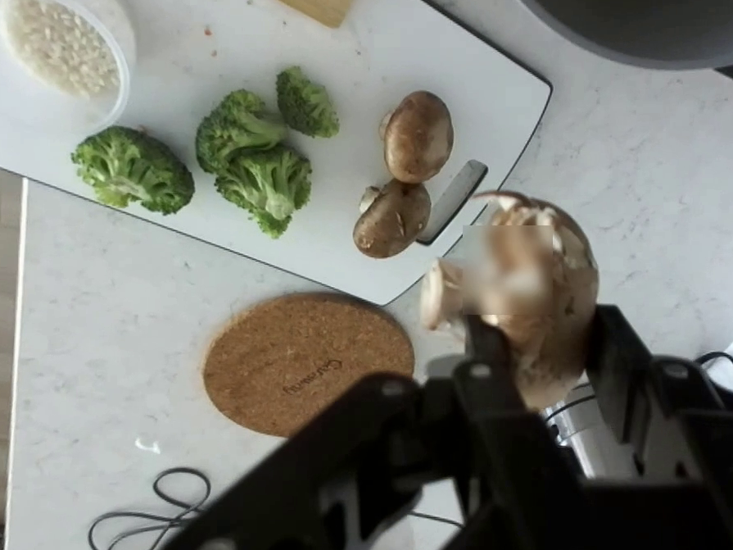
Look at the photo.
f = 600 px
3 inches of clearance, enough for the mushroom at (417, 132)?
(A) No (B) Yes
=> (B)
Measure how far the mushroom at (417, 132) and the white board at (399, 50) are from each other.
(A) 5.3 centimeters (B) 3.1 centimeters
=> (A)
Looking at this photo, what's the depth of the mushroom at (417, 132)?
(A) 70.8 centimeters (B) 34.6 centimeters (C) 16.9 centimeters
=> (B)
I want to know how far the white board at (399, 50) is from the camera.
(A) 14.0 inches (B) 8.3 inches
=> (A)
